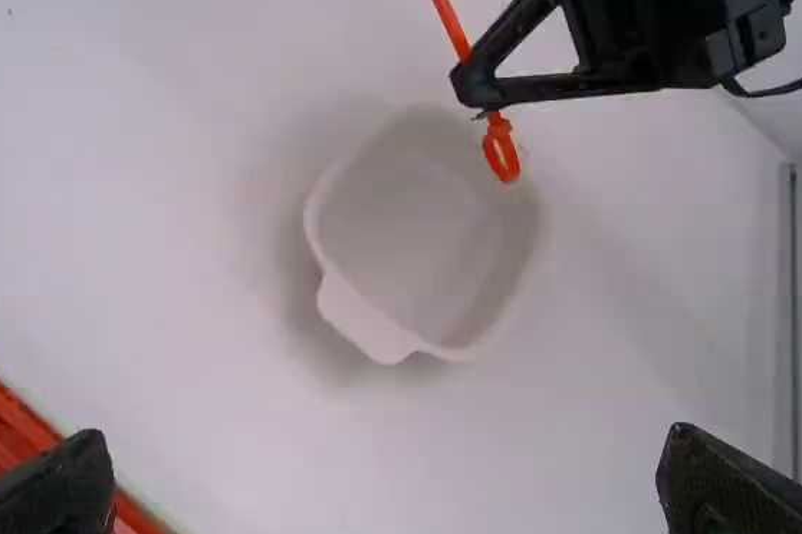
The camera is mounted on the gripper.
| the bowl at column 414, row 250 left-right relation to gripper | right |
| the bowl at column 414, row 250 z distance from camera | 392 millimeters |
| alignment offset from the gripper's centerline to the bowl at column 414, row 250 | 20 millimeters to the right, then 97 millimeters down |
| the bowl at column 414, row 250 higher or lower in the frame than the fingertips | higher |
